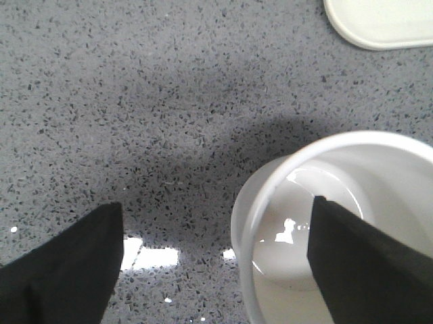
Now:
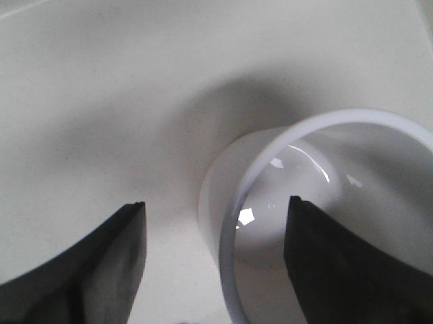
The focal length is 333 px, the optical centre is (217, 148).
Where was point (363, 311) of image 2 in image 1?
on the gripper
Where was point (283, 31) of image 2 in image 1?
out of view
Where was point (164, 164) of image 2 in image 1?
out of view
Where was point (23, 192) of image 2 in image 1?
out of view
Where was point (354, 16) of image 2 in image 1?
out of view
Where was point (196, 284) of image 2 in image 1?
out of view
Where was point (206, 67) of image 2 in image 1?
out of view
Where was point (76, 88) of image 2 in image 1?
out of view
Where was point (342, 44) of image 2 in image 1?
out of view
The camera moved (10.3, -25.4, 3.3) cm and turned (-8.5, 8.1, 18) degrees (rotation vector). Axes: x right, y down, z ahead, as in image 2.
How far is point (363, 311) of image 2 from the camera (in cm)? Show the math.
Match in image 1: it moves with the camera, so can't triangulate
Depth ~ 6.5 cm
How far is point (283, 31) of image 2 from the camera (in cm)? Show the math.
Match in image 1: out of view, so can't triangulate
Depth ~ 18.6 cm
